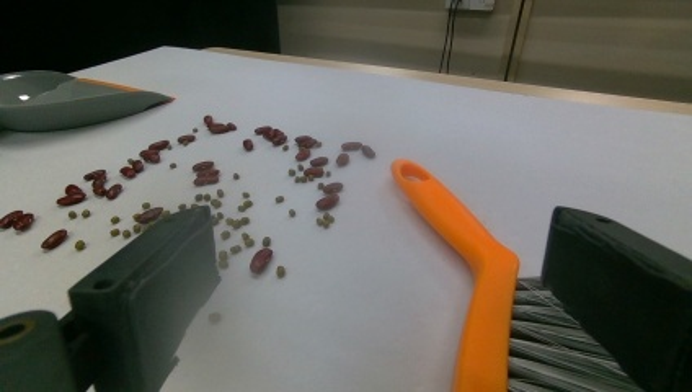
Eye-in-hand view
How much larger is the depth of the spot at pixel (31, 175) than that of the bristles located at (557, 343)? Looks like 156 mm.
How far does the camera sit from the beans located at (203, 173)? 260 mm, roughly.
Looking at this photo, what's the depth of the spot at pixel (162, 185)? It's roughly 255 mm from the lens.
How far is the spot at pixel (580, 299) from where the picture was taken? That's 71 mm.
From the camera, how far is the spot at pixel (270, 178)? I'd estimate 257 mm.
